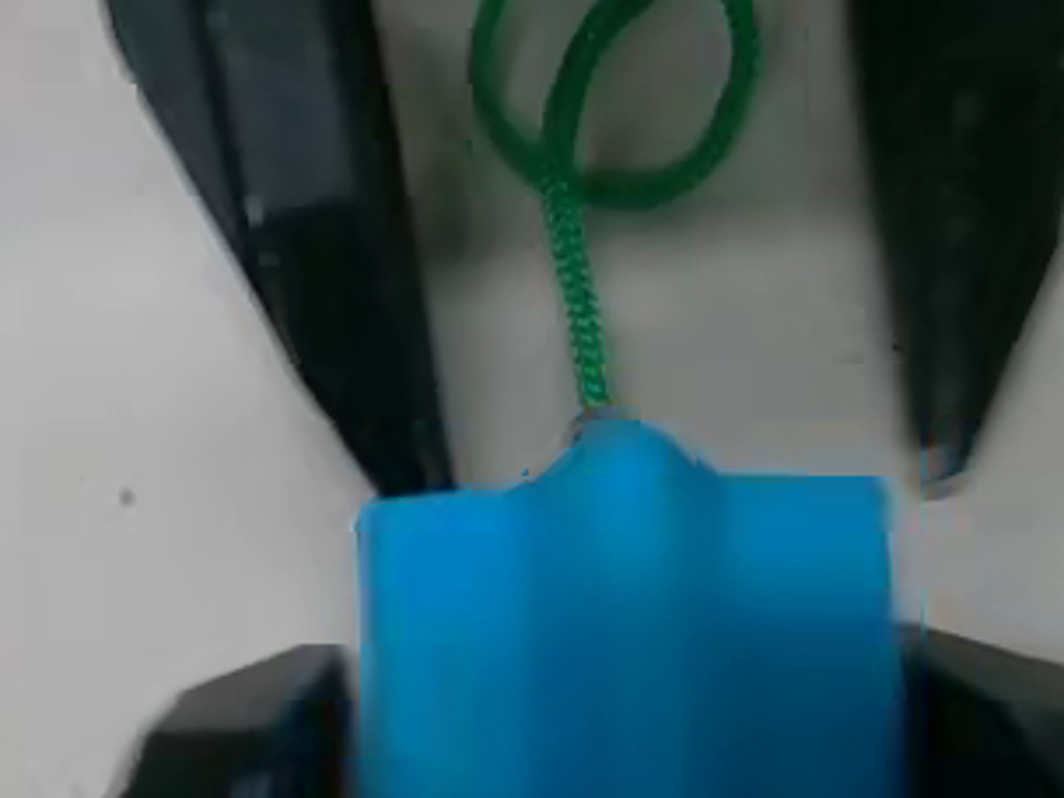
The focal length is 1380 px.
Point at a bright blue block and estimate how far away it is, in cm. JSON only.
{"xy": [638, 747], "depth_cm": 8.0}
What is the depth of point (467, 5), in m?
0.117
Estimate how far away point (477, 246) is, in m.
0.113
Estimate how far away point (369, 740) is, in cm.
8.6
